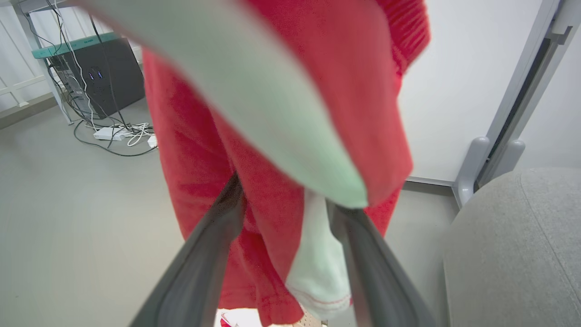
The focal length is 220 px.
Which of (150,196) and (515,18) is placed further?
(150,196)

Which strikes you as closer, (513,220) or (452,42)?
(513,220)

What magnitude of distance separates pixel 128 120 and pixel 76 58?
444mm

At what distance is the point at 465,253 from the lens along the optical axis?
347 millimetres

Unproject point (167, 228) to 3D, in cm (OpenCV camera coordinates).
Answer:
(-39.2, 21.6, 71.3)

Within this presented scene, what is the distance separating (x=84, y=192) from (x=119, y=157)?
0.244 metres

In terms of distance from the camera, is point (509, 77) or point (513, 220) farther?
point (509, 77)

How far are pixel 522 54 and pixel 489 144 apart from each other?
0.221 metres

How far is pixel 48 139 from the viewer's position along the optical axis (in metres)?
1.361

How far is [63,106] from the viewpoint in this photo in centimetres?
149.1

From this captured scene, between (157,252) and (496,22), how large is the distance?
99.7 centimetres

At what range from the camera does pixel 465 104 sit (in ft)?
1.703

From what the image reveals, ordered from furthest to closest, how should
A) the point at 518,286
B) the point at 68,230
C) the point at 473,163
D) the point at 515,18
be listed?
the point at 68,230, the point at 473,163, the point at 515,18, the point at 518,286

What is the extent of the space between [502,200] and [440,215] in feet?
1.294

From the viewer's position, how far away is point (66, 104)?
150.1 cm

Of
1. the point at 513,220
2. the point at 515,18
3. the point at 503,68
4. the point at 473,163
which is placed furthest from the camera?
the point at 473,163

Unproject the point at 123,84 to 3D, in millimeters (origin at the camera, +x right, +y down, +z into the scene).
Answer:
(-1290, -606, 1694)

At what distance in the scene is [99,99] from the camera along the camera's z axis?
1454mm

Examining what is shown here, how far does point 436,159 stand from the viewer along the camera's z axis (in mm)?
630

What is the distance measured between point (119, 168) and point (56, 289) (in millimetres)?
567

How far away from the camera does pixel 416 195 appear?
0.729m

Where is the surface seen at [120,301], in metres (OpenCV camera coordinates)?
(-0.425, 0.353, 0.540)

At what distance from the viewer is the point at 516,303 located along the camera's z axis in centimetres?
22.3
